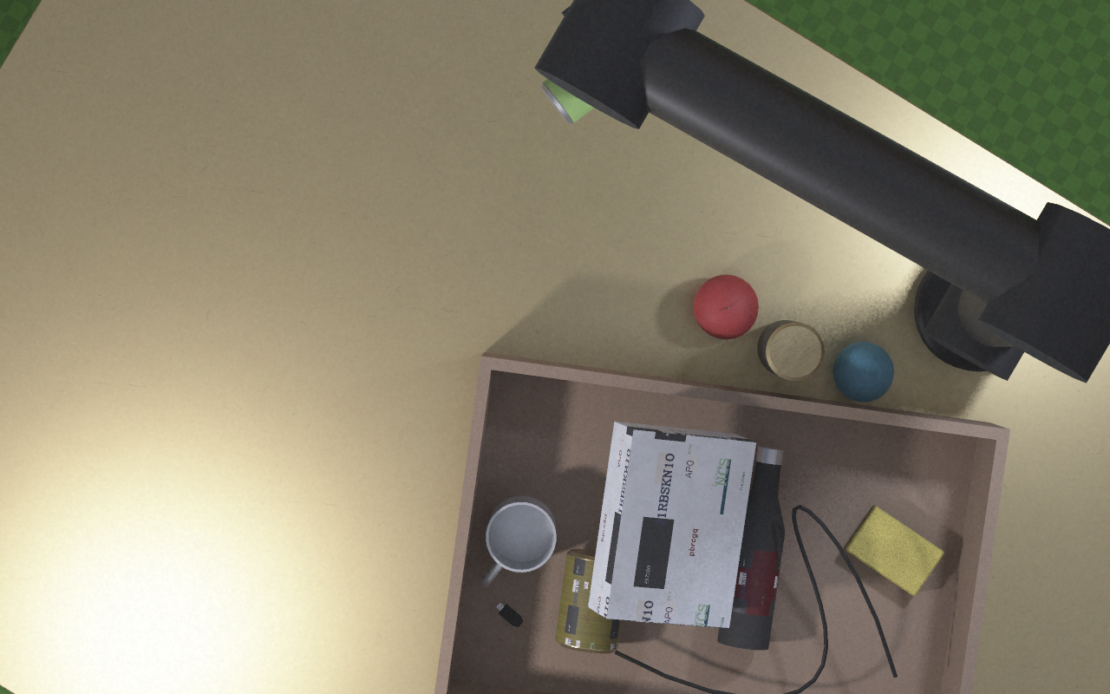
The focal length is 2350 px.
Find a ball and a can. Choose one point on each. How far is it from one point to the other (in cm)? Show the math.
Ball: pixel (863, 371), depth ≈ 269.1 cm
Can: pixel (791, 350), depth ≈ 263.8 cm
Gap across the image ≈ 9.1 cm
Depth gap = 269.1 − 263.8 = 5.3 cm
Total distance = √(gap across the image² + depth gap²) = √(9.1² + 5.3²) = 10.5 cm
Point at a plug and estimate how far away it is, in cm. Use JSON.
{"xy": [510, 615], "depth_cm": 276.2}
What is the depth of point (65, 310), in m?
2.76
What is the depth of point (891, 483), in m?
2.76
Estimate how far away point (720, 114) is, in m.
2.08
